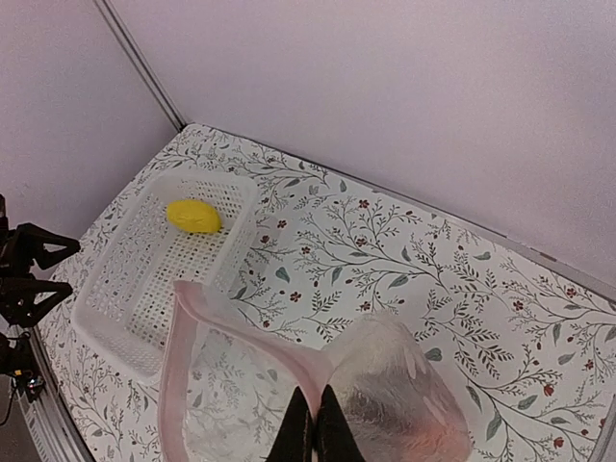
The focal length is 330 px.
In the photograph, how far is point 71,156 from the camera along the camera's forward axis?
688mm

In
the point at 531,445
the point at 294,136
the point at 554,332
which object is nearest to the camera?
the point at 531,445

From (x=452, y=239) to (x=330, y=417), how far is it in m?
0.454

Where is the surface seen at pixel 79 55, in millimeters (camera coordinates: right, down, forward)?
(-569, -430, 594)

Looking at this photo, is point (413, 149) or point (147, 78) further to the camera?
point (147, 78)

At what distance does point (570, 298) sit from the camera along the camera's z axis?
36.1cm

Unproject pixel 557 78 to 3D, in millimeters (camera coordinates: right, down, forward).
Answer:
(244, -148, 235)

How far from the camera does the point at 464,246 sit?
0.458 meters

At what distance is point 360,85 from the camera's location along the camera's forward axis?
42.3cm

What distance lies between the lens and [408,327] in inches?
16.40

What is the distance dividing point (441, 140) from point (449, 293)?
0.212 metres

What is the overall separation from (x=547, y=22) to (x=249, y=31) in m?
0.419

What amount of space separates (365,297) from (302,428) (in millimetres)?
403

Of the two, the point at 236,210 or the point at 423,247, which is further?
the point at 236,210

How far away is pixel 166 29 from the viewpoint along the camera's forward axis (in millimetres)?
566

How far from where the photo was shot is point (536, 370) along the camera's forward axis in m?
0.330

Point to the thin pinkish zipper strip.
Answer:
(172, 367)

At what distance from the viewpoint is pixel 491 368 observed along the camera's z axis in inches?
13.90
